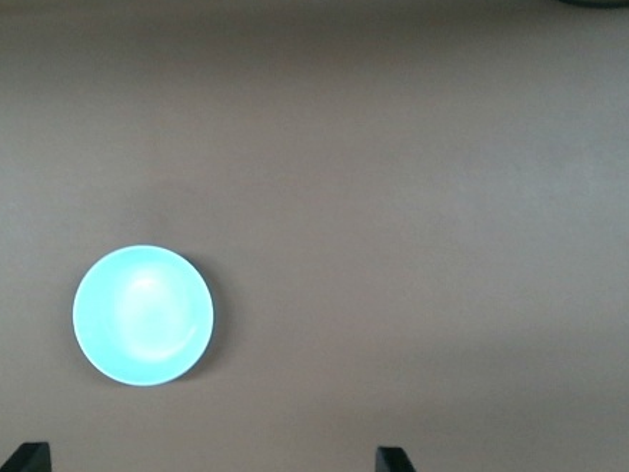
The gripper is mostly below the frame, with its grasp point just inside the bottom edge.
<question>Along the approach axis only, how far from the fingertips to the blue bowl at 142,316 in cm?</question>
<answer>35.2 cm</answer>
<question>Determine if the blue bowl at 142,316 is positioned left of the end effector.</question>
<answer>yep</answer>
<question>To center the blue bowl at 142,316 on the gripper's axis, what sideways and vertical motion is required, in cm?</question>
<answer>9.1 cm left, 3.7 cm down</answer>
